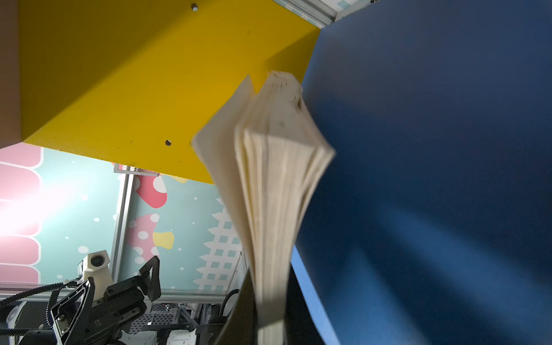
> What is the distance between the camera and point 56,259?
Approximately 61.0 centimeters
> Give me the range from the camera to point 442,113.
Approximately 8.2 centimeters
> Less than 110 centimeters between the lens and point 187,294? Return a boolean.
True
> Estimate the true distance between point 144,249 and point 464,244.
Approximately 82.0 centimeters
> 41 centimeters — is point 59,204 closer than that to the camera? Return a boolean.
False
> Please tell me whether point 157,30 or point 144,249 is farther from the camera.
Point 144,249
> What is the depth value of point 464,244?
Approximately 6.8 centimeters
